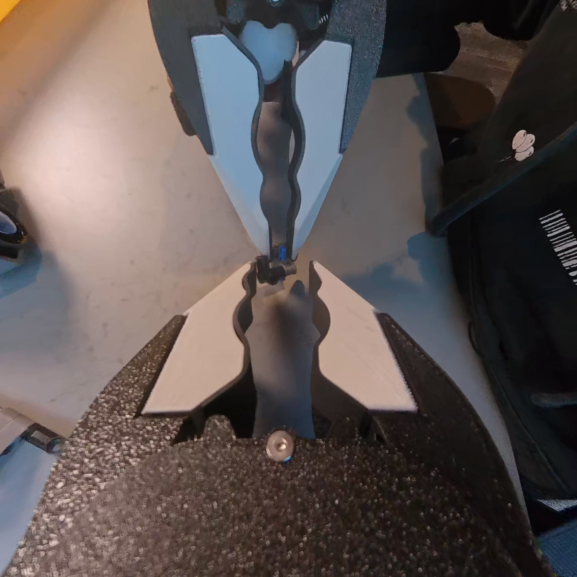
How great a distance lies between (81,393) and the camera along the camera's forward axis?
13.2 cm

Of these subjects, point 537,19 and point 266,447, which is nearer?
point 266,447

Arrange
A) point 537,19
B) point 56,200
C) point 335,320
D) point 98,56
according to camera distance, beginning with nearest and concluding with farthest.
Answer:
1. point 335,320
2. point 56,200
3. point 98,56
4. point 537,19

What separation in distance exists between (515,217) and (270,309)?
166 millimetres

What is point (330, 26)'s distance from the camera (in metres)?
0.101

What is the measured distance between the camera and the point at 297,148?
0.416ft

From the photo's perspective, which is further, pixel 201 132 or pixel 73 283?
pixel 73 283

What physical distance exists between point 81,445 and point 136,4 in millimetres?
327

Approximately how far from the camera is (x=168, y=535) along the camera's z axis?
4.0cm

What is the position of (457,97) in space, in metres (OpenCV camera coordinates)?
(0.248, -0.279, 0.362)

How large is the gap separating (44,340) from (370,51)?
21.6cm

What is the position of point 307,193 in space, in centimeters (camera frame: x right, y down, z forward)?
(1.0, -5.0, 13.0)

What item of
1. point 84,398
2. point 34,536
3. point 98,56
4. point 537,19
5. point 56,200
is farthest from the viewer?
point 537,19

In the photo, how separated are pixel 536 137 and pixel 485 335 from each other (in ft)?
0.415

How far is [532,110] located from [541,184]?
5.4 centimetres

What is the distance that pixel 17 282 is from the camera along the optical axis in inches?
5.50

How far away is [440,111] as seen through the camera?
0.342 m

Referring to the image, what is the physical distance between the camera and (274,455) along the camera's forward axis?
0.167 ft

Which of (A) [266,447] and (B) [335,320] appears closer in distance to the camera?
(A) [266,447]

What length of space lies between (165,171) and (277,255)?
0.104 m

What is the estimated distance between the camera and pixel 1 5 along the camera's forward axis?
0.175 metres

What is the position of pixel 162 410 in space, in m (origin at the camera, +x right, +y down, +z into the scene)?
(-0.032, 0.031, 0.062)

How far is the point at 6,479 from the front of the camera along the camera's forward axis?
117mm
